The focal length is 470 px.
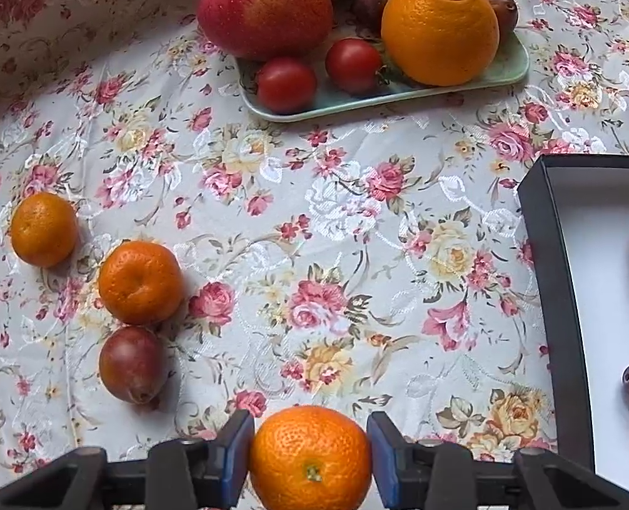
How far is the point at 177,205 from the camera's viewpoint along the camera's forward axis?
25.7cm

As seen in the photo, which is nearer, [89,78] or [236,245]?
[236,245]

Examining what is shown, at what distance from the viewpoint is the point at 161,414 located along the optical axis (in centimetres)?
21.9

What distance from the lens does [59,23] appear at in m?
0.283

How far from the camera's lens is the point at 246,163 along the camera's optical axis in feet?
0.864

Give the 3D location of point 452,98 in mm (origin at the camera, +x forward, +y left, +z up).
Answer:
(271, -85, 99)

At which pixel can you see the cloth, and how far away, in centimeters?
[302, 248], 24.3 centimeters

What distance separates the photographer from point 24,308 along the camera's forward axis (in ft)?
0.801

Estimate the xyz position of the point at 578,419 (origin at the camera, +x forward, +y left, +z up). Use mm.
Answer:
(176, -120, -71)

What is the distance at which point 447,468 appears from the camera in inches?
3.10

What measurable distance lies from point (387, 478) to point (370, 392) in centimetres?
12.5

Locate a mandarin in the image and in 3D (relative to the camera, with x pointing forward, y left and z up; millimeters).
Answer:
(310, 465), at (108, 1, -52)

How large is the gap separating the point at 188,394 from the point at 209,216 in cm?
9.7

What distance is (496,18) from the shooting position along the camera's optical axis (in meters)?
0.230

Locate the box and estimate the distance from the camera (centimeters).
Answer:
(545, 286), 21.6 centimeters

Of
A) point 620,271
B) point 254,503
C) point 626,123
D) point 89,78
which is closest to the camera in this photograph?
point 254,503

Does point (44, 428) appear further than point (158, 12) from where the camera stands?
No

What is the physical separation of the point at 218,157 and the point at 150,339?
11.4cm

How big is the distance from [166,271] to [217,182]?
6.7 centimetres

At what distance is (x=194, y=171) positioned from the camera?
0.264m
